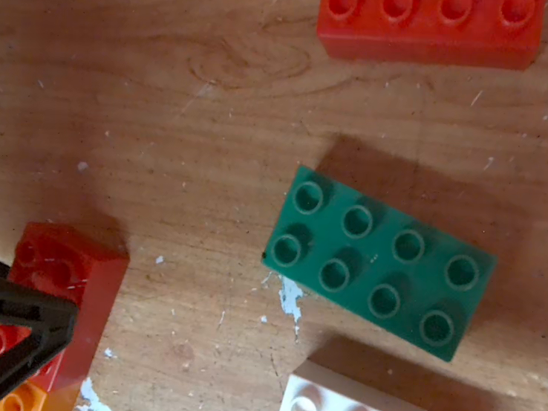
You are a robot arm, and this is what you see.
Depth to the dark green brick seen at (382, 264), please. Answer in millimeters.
About 150 mm
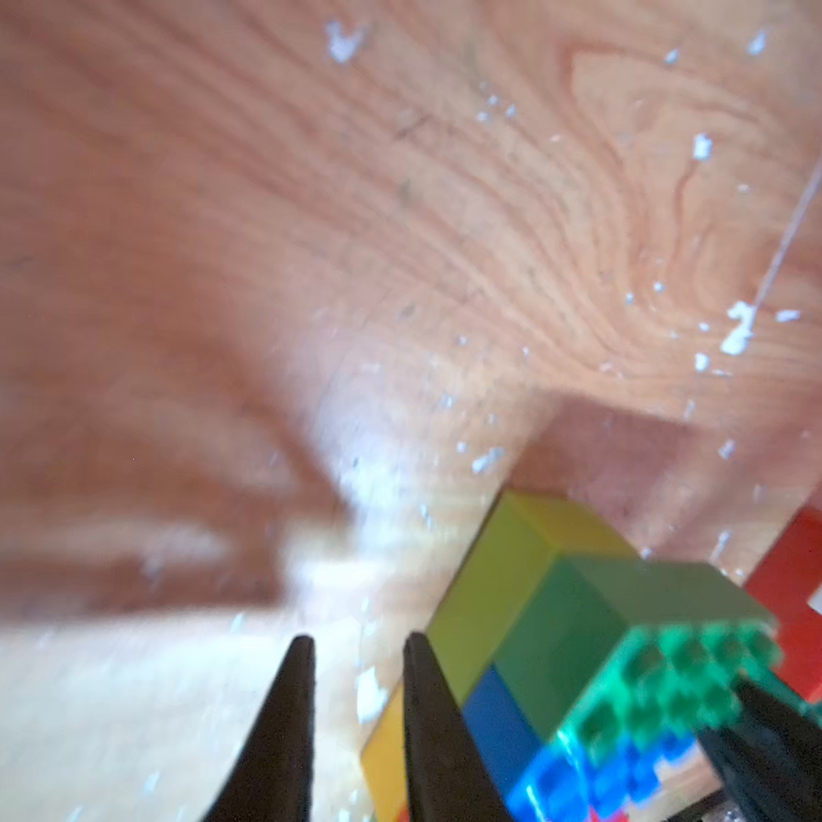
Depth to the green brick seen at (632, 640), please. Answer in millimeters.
About 85 mm
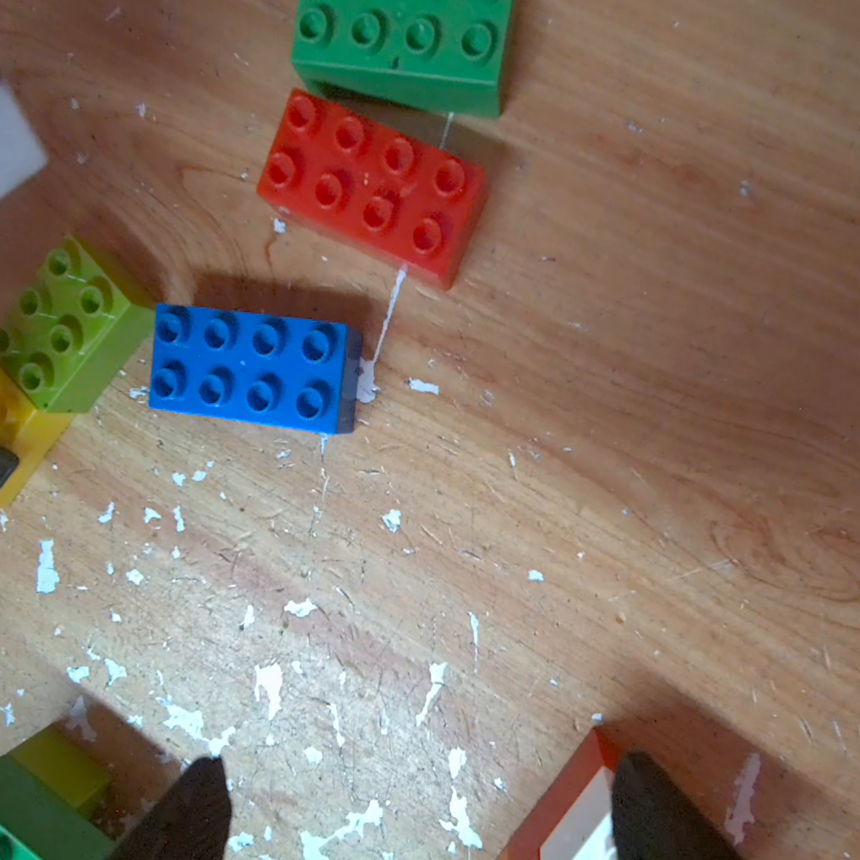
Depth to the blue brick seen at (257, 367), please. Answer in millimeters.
About 181 mm
